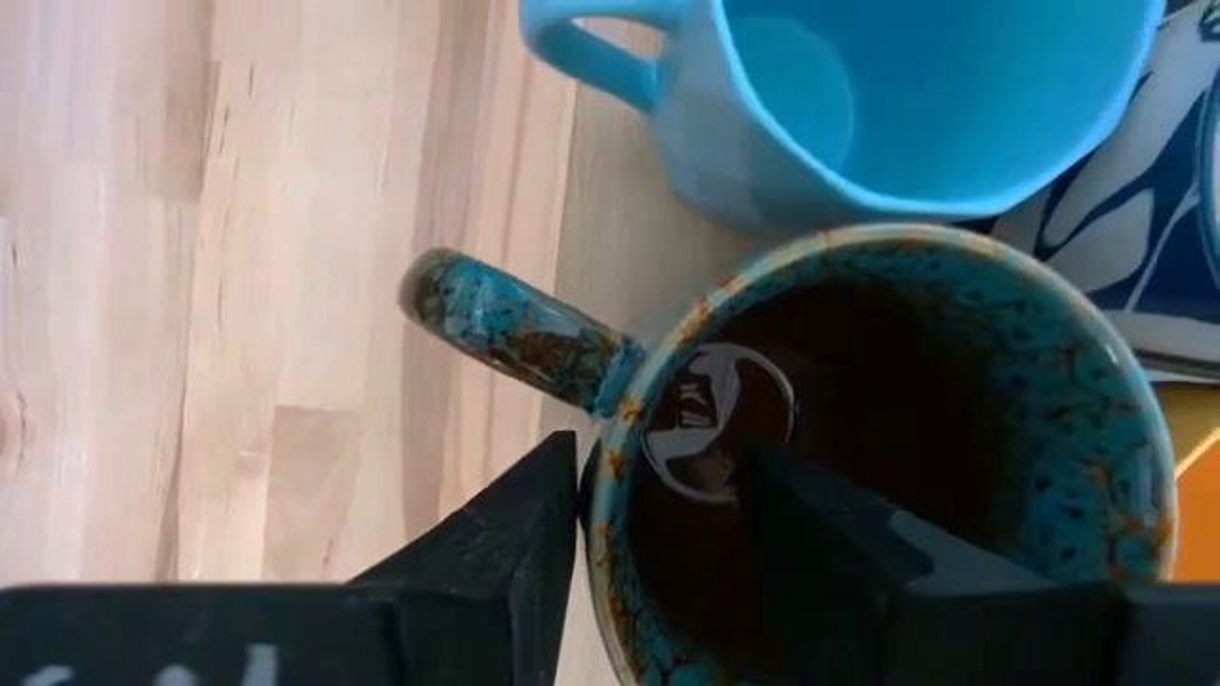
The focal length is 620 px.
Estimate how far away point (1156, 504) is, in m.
0.103
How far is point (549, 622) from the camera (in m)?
0.080
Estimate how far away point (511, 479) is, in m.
0.085
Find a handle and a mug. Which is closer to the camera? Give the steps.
Handle: at (527, 334), depth ≈ 10.2 cm
Mug: at (997, 454), depth ≈ 13.1 cm
Compare the depths: 10.2 < 13.1
Answer: handle
